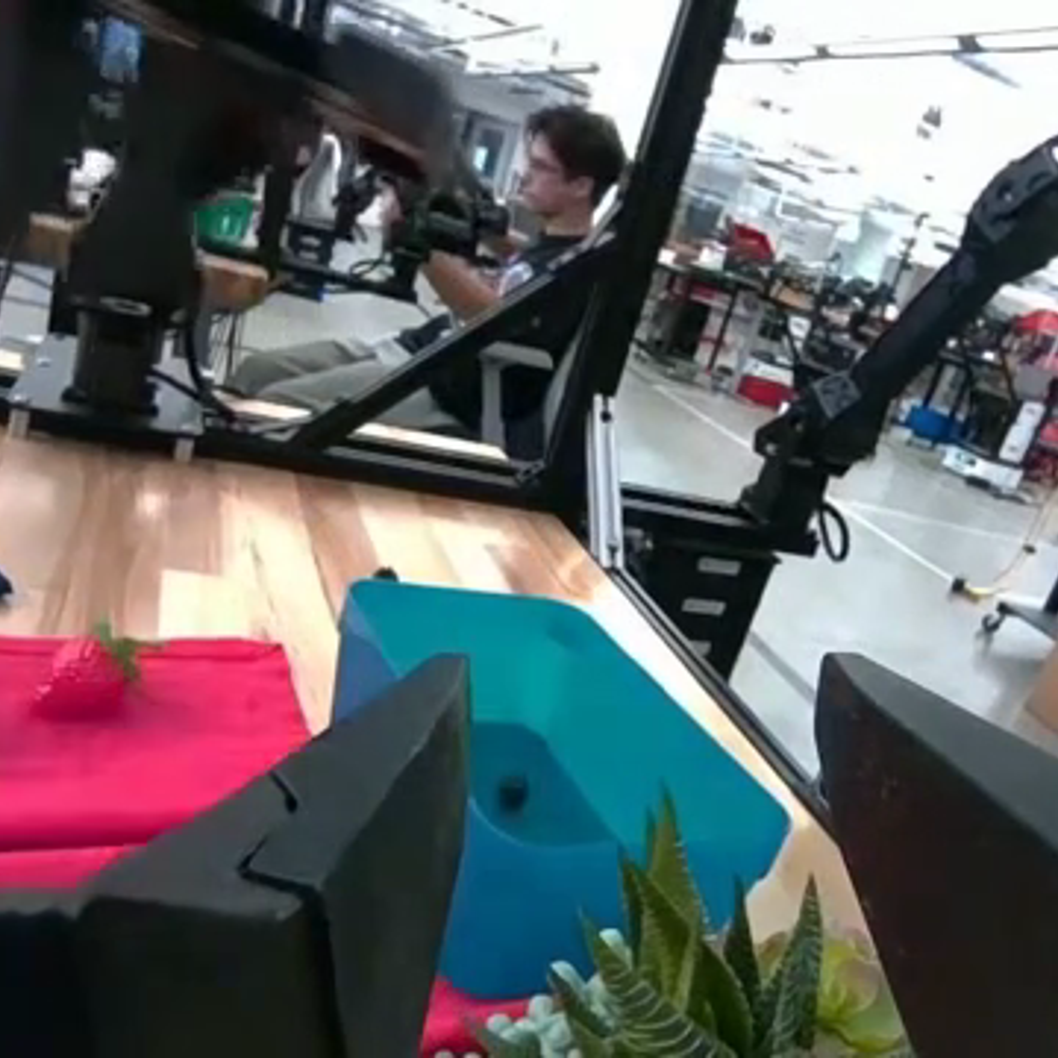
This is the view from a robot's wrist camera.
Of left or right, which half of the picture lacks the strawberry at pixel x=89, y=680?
Right

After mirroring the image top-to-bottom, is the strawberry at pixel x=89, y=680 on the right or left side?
Left

